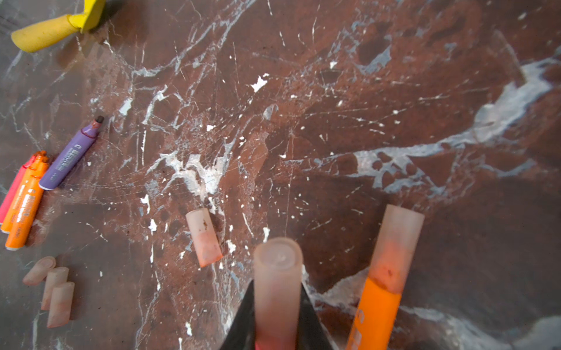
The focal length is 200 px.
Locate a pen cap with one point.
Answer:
[278, 281]

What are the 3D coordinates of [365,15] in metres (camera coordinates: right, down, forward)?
(0.056, -0.092, 0.119)

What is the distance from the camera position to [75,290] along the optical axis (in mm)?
208

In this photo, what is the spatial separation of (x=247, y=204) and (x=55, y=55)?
1.281ft

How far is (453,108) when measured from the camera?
9.7 centimetres

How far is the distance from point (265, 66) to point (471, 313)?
0.562 ft

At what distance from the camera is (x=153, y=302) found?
0.531 feet

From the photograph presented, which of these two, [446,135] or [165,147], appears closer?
[446,135]

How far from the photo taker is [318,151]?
121mm

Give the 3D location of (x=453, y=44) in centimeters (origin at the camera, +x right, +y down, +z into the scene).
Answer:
(9.2, -6.3, 10.0)

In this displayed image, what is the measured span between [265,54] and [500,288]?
17.6cm

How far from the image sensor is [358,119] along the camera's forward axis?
0.375 feet

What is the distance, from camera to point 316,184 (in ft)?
0.39

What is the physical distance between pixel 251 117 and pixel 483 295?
151 mm

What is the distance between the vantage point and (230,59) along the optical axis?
15.7 centimetres

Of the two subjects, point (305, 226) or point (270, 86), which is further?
point (270, 86)

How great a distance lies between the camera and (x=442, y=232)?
94 mm

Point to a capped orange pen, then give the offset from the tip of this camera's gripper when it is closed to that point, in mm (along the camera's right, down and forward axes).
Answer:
(382, 288), offset (51, -3, -4)

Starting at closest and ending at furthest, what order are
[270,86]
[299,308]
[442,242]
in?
[299,308]
[442,242]
[270,86]
